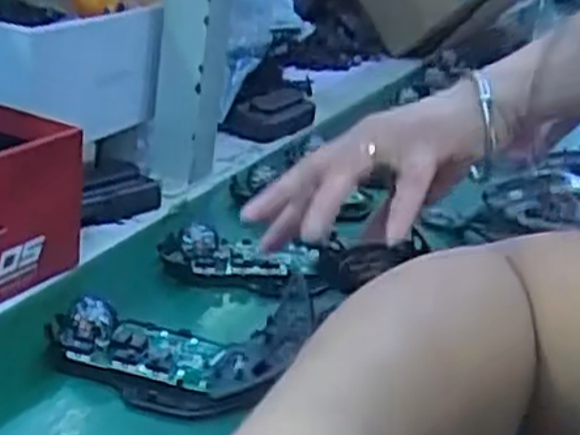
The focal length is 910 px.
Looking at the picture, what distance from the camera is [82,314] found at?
0.460 metres

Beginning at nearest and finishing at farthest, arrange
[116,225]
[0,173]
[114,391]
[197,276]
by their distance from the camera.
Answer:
[114,391]
[0,173]
[197,276]
[116,225]

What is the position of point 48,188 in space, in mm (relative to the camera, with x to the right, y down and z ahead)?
(-141, -17, 524)

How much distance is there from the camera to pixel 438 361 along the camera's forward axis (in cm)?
30.3

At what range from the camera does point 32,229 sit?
52.4 centimetres

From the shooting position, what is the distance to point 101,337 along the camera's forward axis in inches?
17.88

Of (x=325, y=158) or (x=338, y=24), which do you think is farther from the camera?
(x=338, y=24)

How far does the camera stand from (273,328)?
0.474m

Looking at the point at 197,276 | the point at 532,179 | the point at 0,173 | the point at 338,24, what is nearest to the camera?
the point at 0,173

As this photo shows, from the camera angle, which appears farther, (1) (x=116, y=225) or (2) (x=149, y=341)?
(1) (x=116, y=225)

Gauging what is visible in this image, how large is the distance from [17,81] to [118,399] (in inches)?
10.73

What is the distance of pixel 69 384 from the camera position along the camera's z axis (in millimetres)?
440

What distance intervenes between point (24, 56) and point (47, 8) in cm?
12.2

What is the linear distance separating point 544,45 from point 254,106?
44.1cm

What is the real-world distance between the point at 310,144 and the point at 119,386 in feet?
1.339

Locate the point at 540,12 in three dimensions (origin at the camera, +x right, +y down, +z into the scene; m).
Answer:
(0.493, -0.404, 1.880)

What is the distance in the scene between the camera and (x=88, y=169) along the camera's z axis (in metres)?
0.678

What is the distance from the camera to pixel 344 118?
978 millimetres

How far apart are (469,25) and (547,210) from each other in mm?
617

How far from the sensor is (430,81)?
114.0cm

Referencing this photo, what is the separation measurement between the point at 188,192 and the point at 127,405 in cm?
29.1

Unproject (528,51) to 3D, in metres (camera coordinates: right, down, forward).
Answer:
(0.122, -0.085, 0.485)

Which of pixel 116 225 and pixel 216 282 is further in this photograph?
pixel 116 225
